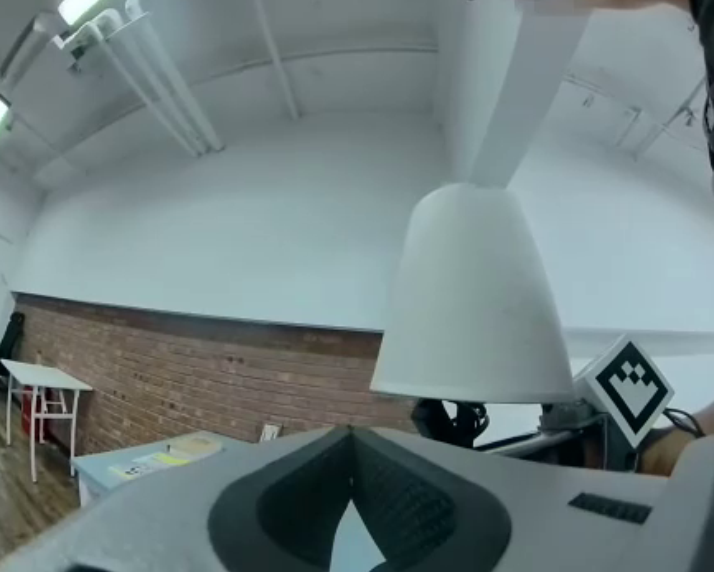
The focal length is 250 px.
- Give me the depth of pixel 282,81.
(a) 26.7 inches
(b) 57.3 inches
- (b) 57.3 inches
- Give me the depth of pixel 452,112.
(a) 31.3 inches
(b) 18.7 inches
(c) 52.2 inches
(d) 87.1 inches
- (c) 52.2 inches
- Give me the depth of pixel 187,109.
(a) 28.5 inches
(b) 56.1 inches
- (b) 56.1 inches
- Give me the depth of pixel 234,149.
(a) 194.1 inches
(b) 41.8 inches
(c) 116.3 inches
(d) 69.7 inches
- (d) 69.7 inches
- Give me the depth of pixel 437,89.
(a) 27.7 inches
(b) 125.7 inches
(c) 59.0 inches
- (c) 59.0 inches
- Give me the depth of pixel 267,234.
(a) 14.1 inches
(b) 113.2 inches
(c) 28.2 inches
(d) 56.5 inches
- (d) 56.5 inches
